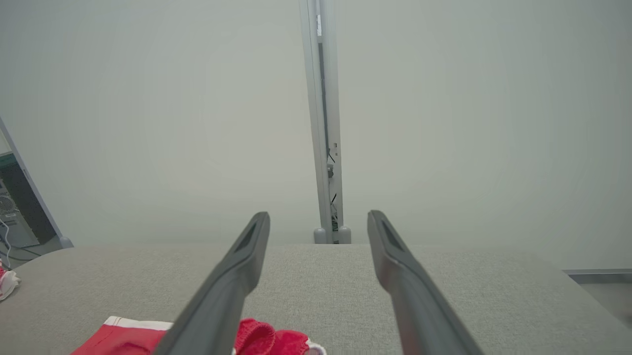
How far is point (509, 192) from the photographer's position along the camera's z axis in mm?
646

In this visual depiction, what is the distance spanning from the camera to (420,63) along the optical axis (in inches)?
21.89

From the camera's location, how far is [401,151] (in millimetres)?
644

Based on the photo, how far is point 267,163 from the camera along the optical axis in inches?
27.38

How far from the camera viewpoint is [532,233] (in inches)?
27.03

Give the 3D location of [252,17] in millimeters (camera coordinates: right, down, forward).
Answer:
(-146, -420, 556)

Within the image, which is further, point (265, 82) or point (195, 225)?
point (195, 225)

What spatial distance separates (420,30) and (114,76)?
0.781 metres

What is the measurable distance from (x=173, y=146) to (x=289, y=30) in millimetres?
448

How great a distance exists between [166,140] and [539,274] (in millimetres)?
887

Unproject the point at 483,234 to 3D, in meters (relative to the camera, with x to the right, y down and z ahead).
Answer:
(0.498, 0.109, 0.708)

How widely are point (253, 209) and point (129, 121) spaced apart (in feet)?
1.407

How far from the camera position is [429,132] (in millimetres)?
614

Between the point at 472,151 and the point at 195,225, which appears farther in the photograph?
the point at 195,225

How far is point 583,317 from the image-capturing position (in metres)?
0.276

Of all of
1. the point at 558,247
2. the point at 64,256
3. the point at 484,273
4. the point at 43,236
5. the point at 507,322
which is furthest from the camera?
the point at 43,236

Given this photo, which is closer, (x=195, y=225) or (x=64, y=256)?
(x=64, y=256)

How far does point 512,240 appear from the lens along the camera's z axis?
2.293 ft

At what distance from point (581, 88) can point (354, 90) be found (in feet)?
1.718

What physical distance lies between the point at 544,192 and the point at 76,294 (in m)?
1.046

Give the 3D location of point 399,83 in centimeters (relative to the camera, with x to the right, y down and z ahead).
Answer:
(20.3, -27.5, 57.9)

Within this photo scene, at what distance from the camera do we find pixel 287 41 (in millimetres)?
570

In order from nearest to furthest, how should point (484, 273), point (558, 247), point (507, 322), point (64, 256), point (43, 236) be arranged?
1. point (507, 322)
2. point (484, 273)
3. point (64, 256)
4. point (558, 247)
5. point (43, 236)
